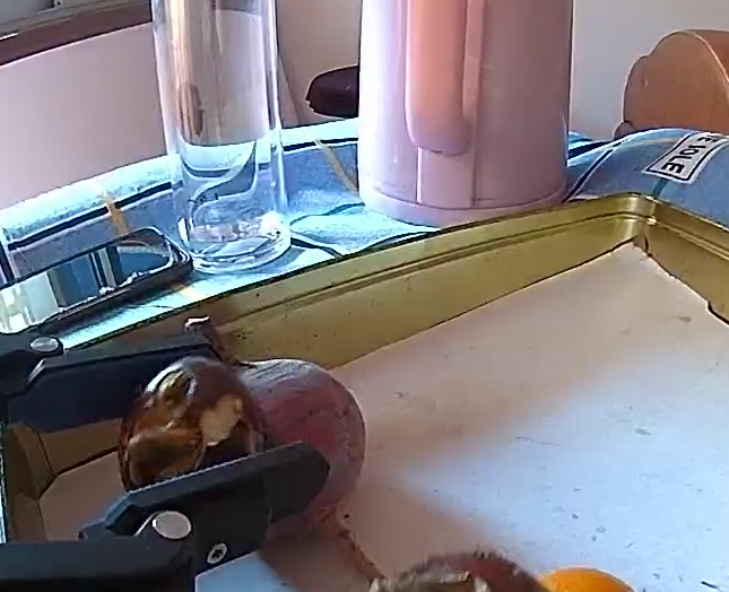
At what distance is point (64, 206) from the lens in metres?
0.430

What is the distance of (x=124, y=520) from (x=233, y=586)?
0.228 ft

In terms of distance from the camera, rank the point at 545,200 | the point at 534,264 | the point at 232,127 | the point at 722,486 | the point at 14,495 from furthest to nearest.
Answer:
the point at 545,200 → the point at 232,127 → the point at 534,264 → the point at 722,486 → the point at 14,495

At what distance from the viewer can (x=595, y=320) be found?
28.4cm

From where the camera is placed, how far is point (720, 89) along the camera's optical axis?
1.167 meters

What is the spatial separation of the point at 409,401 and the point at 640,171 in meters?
0.255

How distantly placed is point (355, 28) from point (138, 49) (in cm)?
100.4

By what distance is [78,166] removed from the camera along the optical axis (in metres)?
1.535

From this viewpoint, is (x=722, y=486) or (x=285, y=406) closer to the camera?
(x=285, y=406)

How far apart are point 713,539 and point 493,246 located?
0.486ft

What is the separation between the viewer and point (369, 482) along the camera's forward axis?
0.682 ft

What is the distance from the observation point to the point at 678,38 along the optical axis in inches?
55.70

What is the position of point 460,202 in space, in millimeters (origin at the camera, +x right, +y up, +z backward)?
(55, 56, -405)

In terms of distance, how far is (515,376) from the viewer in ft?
0.833

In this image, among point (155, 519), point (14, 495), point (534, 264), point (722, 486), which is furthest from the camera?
point (534, 264)

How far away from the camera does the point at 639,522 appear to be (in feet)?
0.606

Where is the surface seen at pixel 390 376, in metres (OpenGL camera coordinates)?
(0.010, -0.030, -0.257)

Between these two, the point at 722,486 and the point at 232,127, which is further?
the point at 232,127

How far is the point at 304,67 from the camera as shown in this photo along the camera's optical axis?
8.287 feet

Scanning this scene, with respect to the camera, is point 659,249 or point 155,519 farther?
point 659,249

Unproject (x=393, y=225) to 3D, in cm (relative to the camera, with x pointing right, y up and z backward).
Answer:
(1.7, 4.3, -41.6)

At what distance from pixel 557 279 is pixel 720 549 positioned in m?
0.156

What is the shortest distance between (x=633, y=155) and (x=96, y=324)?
0.345 metres
